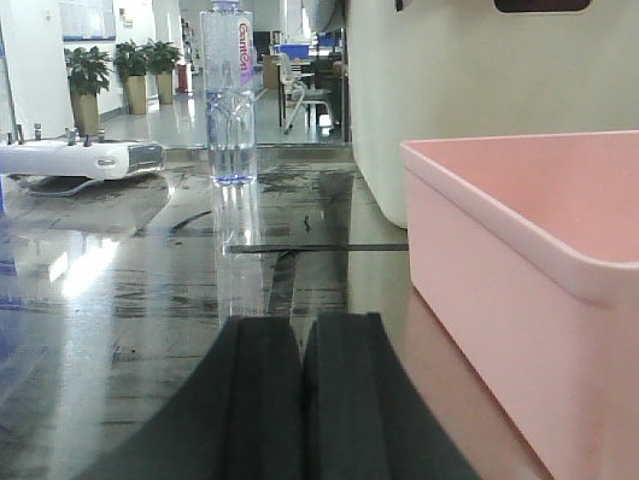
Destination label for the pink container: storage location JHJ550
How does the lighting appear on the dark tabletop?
Bright, with glossy reflections
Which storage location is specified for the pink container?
JHJ550
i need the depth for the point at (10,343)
approx. 34.7 cm
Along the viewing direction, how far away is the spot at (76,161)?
approx. 64.4 cm
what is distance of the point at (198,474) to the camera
approx. 6.8 cm
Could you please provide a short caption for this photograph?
Gripper facing a glossy tabletop in an office
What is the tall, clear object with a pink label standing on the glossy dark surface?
A plastic bottle
